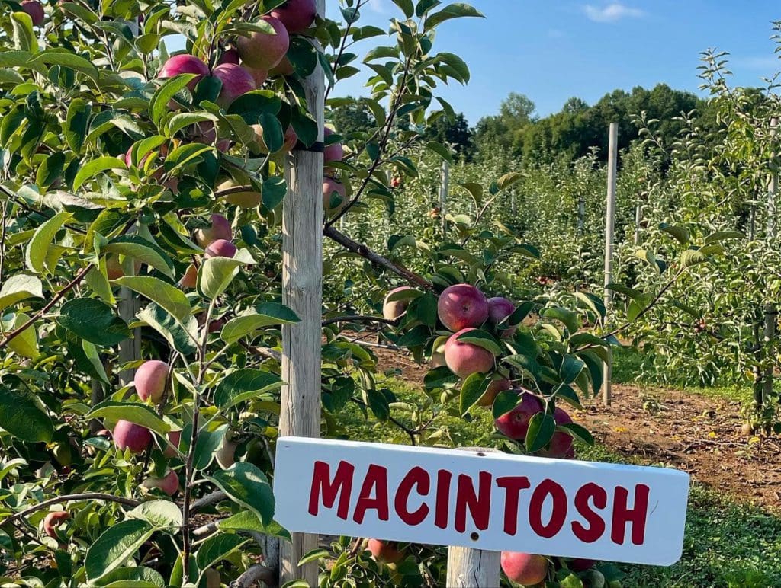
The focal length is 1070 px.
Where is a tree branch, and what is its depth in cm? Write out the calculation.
Pixel: (376, 257)
Edges: (323, 229), (432, 289)
Size in the image = sqrt((432 - 323)^2 + (289 - 229)^2) = 124 px
Actual size: about 21.6 cm
Depth = focal length * actual size / size in the image = 1070 * 21.6 / 124 = 186.4 cm
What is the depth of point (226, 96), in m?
1.495
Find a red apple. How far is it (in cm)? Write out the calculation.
Pixel: (264, 46)
Edges: (244, 62), (286, 29)
Size in the image = sqrt((286 - 244)^2 + (62 - 29)^2) = 53 px
Actual size: about 7.8 cm
Depth = focal length * actual size / size in the image = 1070 * 7.8 / 53 = 157.5 cm
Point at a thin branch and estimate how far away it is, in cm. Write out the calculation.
Pixel: (72, 498)
Edges: (2, 520), (139, 501)
Size in the image = sqrt((139 - 2)^2 + (520 - 501)^2) = 138 px
Actual size: about 18.7 cm
Depth = focal length * actual size / size in the image = 1070 * 18.7 / 138 = 145.0 cm
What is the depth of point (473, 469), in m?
1.308
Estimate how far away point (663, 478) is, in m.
1.290
